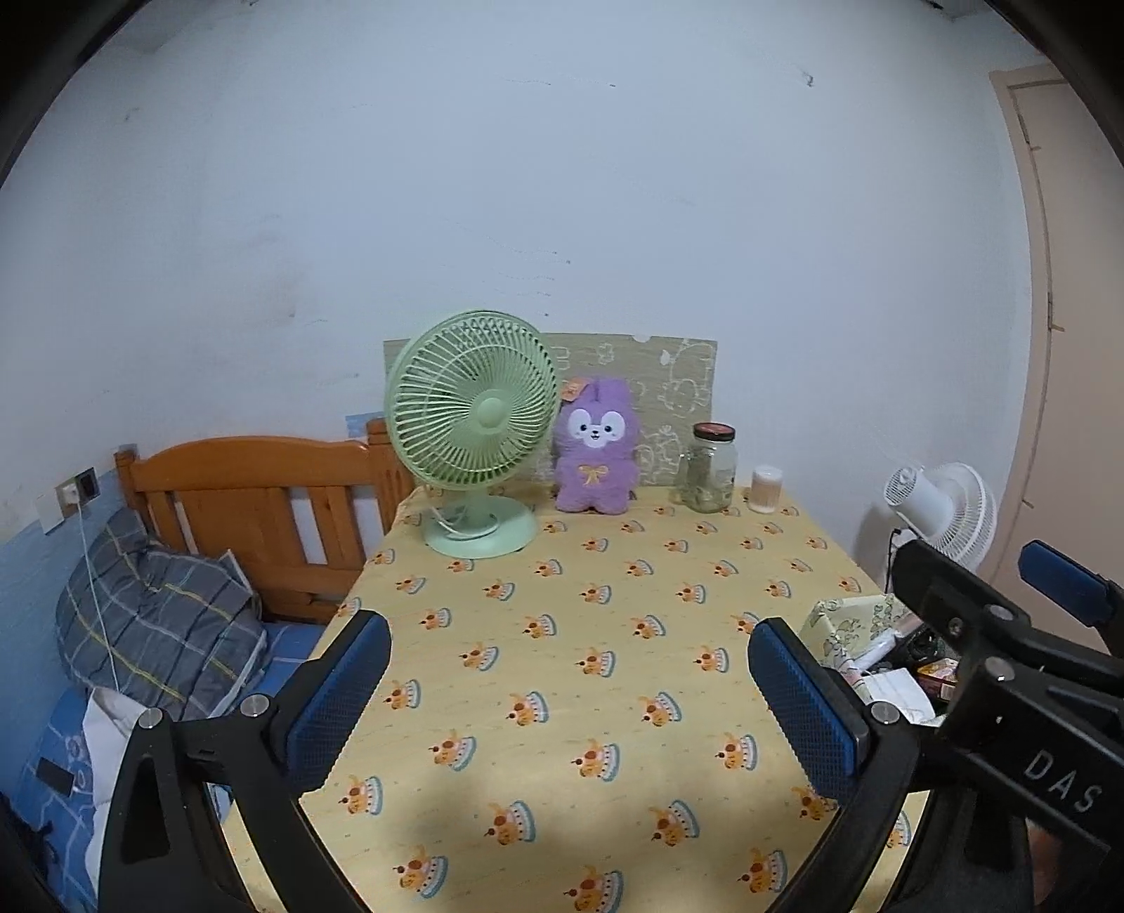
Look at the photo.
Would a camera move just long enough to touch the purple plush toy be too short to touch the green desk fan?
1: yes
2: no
2

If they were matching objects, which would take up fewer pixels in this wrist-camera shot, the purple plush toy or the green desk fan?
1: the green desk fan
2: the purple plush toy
2

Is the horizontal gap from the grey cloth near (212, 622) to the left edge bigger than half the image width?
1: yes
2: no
2

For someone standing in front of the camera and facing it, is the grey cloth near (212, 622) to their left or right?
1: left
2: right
2

